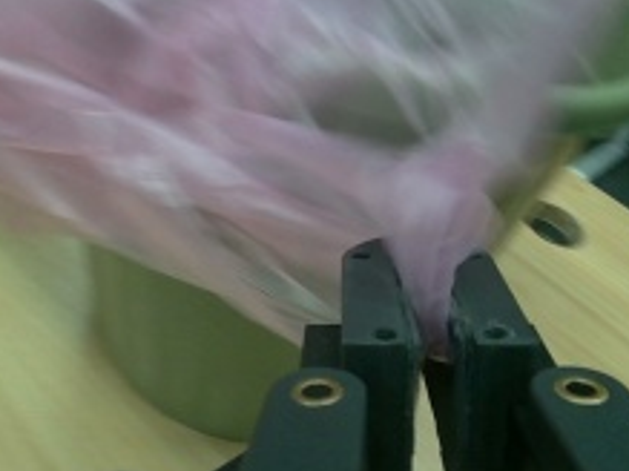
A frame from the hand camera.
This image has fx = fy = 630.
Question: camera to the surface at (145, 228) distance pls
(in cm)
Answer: Roughly 12.9 centimetres.

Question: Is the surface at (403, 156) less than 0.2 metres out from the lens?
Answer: Yes.

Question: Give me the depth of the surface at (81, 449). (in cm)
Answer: Roughly 25.8 centimetres.

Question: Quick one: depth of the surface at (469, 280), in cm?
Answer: Roughly 9.0 centimetres.

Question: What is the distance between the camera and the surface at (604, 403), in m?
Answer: Roughly 0.061 metres.

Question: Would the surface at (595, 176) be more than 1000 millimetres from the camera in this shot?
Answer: Yes.

